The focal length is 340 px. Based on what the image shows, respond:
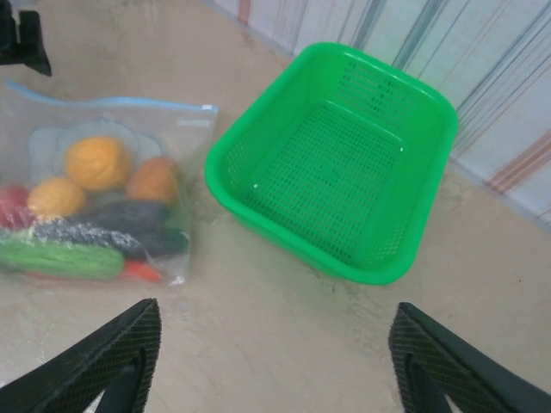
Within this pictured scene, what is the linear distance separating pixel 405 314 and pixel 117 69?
63.4 cm

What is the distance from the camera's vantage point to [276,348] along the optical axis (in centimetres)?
39.3

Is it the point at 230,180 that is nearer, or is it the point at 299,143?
the point at 230,180

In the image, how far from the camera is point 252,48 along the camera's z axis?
67.7 centimetres

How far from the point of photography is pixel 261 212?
47.8 cm

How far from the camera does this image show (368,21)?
1.877 feet

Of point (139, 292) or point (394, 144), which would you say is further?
point (394, 144)

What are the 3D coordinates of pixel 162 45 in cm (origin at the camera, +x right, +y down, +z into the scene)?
(-20.9, -29.9, 63.2)

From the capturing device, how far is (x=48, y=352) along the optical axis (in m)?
0.352

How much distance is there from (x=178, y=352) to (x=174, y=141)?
30.3 cm

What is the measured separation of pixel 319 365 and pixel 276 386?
0.183ft

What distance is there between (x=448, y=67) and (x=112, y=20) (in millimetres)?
613

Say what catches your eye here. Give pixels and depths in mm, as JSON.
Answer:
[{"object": "green cucumber", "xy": [60, 259], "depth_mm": 359}, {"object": "dark eggplant", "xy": [129, 219], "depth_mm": 385}]

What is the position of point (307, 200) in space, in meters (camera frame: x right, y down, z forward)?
(0.051, -0.006, 0.504)

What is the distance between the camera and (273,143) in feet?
1.733

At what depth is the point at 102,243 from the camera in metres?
0.364

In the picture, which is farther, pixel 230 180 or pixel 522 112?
pixel 522 112

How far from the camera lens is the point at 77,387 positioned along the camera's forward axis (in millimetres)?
61
